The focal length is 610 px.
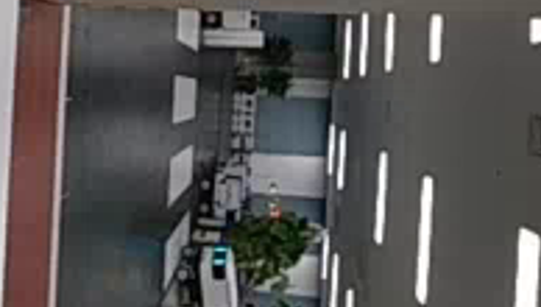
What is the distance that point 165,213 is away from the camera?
6.660 meters

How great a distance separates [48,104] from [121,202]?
179.0 centimetres

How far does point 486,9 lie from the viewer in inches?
102.40

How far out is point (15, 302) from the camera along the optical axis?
2.628m

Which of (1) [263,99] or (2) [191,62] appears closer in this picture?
(2) [191,62]

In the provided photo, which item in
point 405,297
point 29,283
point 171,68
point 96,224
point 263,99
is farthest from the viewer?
point 263,99

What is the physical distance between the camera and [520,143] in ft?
14.587

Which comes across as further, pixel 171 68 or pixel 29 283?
pixel 171 68

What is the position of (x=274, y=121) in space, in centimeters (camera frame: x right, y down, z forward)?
(4.0, -56.9, 1070.4)

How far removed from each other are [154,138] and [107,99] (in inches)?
69.45

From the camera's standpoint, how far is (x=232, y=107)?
10.622 metres

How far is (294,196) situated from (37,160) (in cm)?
808.1

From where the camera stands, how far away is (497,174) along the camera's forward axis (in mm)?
4821

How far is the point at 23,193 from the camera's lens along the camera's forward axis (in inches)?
103.05

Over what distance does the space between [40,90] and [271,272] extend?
7.200 meters

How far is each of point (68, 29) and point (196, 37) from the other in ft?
16.522

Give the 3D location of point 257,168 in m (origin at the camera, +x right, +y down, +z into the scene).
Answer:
(-0.255, 0.254, 10.759)

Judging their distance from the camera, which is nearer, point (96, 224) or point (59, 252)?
point (59, 252)

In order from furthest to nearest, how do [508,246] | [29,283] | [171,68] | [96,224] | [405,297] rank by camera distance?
[405,297] → [171,68] → [508,246] → [96,224] → [29,283]

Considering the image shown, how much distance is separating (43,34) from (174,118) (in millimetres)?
4129

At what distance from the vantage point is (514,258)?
14.794 feet

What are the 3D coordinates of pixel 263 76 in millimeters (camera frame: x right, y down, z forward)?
(-144, -1344, 10626)

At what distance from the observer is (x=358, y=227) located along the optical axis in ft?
31.935
